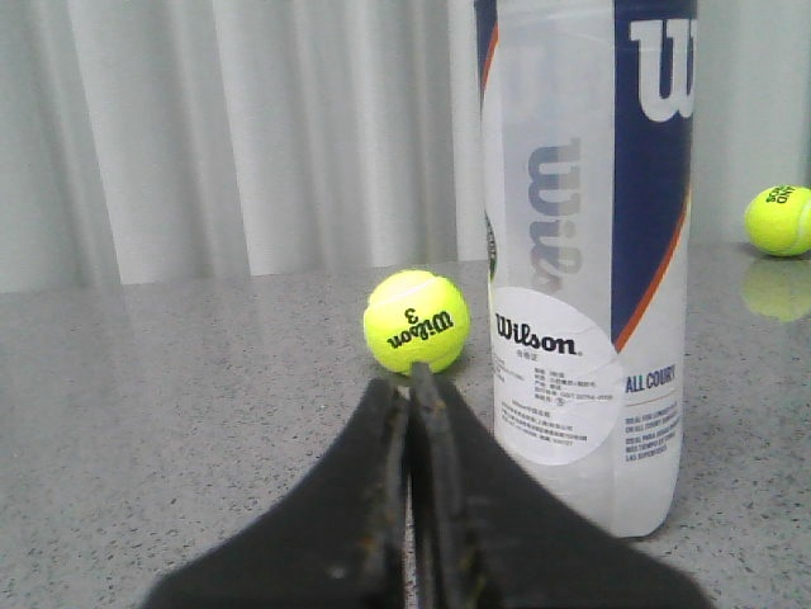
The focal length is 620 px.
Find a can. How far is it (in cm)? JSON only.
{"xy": [587, 81], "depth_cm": 19.5}
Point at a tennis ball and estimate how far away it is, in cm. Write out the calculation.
Pixel: (415, 316)
Opposite edges: (364, 327), (467, 315)
Size in the image = sqrt((467 - 364)^2 + (327 - 315)^2) = 104 px
Actual size: about 6.6 cm
Distance = focal length * actual size / size in the image = 620 * 6.6 / 104 = 39.3 cm
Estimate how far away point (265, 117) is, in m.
0.648
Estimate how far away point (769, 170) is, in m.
0.645
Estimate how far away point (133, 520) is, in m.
0.285
